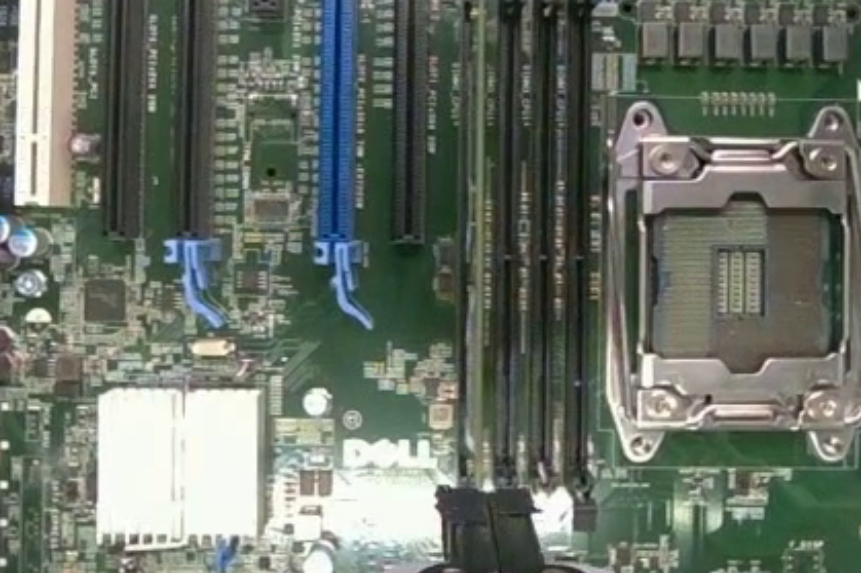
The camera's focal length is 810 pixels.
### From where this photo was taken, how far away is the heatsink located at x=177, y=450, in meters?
0.223 meters

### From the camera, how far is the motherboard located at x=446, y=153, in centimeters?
23.5 centimeters

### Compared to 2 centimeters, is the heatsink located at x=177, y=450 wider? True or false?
true

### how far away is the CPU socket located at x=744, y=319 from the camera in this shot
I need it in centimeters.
23.2 centimeters

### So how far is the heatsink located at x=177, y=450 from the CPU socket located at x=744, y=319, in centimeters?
16.4 centimeters

